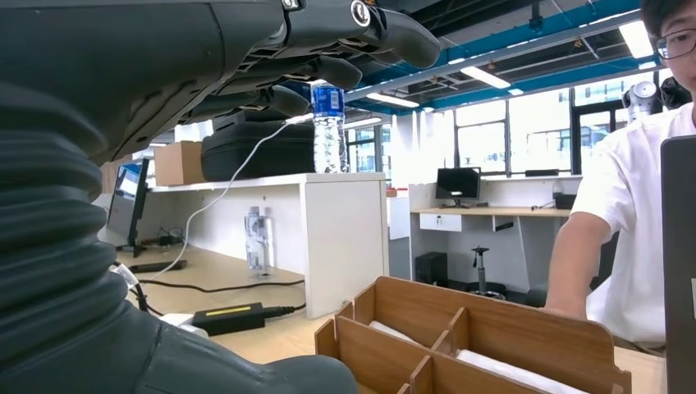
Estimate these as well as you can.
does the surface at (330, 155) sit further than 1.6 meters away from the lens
no

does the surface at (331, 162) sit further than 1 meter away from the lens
no

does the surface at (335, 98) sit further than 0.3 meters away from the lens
yes

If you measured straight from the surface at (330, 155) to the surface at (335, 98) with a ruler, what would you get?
0.109 meters

